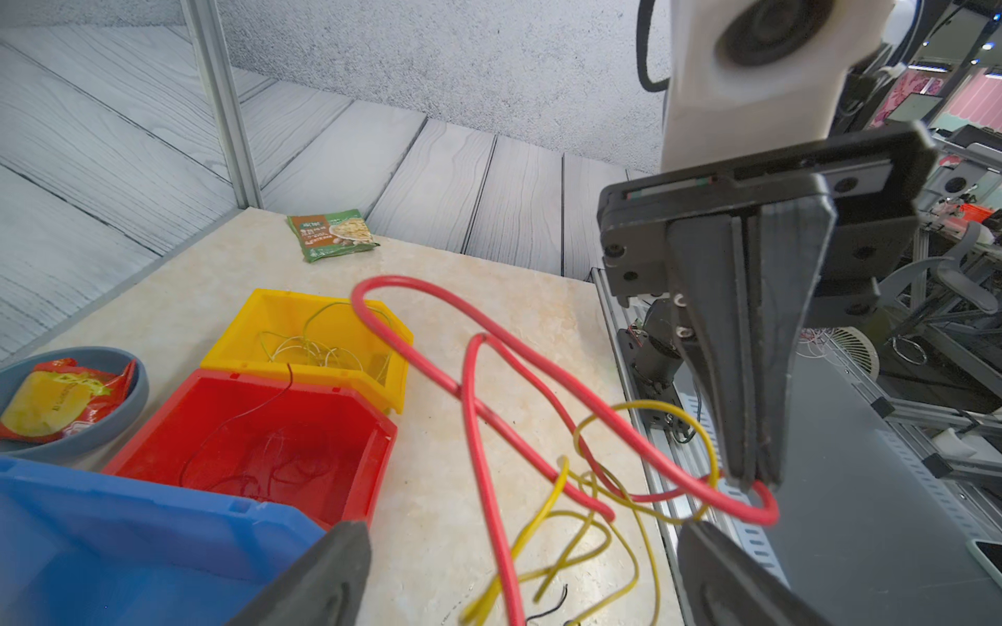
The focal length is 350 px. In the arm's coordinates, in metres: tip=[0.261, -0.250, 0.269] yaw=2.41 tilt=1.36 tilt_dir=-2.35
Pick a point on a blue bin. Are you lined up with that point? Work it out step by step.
Blue bin: at (116, 551)
Spot straight below the gripper: below the picture
Offset right in the picture ~ -0.248 m
Offset up in the picture ~ 0.062 m
Picture right, in the arm's axes = (cos(yaw), sin(yaw)) = (cos(2.41), sin(2.41)) = (-0.744, 0.668)
Picture up, in the arm's axes = (-sin(yaw), cos(yaw)) = (-0.668, -0.744)
Move = offset right * picture right + offset up * picture up = -0.248 * (-0.744, 0.668) + 0.062 * (-0.668, -0.744) = (0.143, -0.212) m
New position = tip + move = (0.261, -0.250) + (0.143, -0.212) = (0.404, -0.462) m
Length of the move = sqrt(0.143**2 + (-0.212)**2) = 0.256 m
Lined up (within 0.02 m)? 0.256 >= 0.02, so no
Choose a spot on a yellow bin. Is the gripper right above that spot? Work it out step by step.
Yellow bin: at (266, 329)
Spot straight below the gripper: below the picture
Offset right in the picture ~ -0.249 m
Offset up in the picture ~ 0.273 m
Picture right, in the arm's axes = (cos(yaw), sin(yaw)) = (cos(2.41), sin(2.41)) = (-0.744, 0.668)
Picture up, in the arm's axes = (-sin(yaw), cos(yaw)) = (-0.668, -0.744)
Move = offset right * picture right + offset up * picture up = -0.249 * (-0.744, 0.668) + 0.273 * (-0.668, -0.744) = (0.003, -0.369) m
New position = tip + move = (0.261, -0.250) + (0.003, -0.369) = (0.264, -0.619) m
Length of the move = sqrt(0.003**2 + (-0.369)**2) = 0.369 m
Lined up (within 0.02 m)? 0.369 >= 0.02, so no
